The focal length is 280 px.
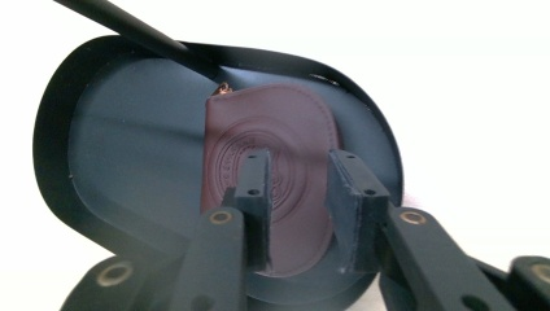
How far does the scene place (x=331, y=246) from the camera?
0.537ft

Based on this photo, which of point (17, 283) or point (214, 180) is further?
point (17, 283)

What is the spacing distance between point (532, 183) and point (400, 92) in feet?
0.26

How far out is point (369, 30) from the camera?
0.17 meters

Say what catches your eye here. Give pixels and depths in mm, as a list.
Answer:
- pouch (279,117): 155 mm

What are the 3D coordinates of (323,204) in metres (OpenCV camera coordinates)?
(0.026, 0.025, 0.146)

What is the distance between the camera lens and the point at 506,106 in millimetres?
143

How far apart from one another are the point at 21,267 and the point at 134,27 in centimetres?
27.9

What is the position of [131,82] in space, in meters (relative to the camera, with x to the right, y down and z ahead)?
(-0.123, -0.064, 0.243)

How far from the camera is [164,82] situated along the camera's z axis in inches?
8.98

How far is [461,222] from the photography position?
5.72 inches

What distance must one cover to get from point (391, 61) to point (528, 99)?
70 mm

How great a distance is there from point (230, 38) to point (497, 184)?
193 mm

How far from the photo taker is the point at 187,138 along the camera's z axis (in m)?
0.21

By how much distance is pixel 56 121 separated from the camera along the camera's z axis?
25.4cm

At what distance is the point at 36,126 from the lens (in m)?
0.24

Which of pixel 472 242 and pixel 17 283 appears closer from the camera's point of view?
pixel 472 242

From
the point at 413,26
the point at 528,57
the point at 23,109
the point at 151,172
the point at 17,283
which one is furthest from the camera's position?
the point at 23,109
